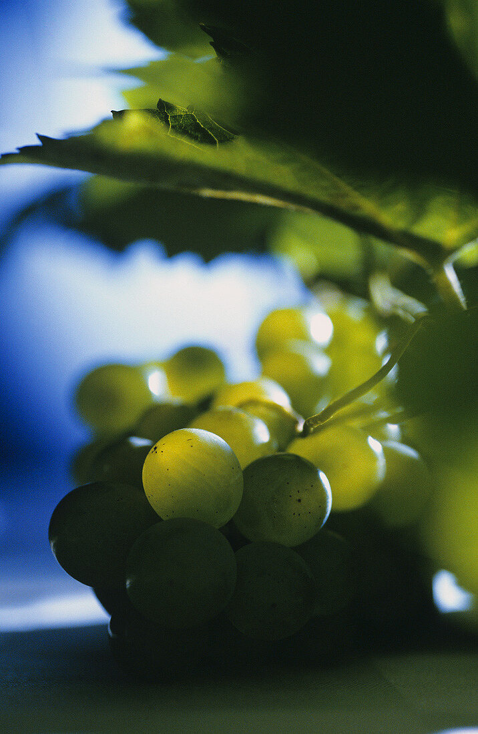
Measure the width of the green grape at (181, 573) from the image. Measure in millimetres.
19 mm
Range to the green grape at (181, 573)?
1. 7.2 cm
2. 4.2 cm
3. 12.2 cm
3
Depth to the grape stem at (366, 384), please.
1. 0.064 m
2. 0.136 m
2
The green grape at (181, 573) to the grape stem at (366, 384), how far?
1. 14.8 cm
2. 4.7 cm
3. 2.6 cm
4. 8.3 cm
2
